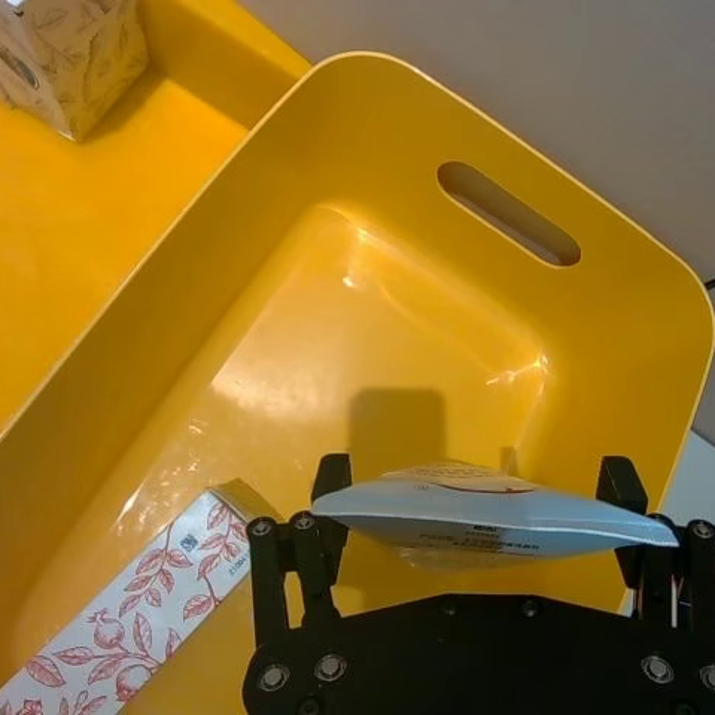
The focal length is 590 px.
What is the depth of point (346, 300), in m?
0.33
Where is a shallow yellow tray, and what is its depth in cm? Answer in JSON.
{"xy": [343, 297], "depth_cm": 33.0}
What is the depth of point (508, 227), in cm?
30.6
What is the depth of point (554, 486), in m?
0.31
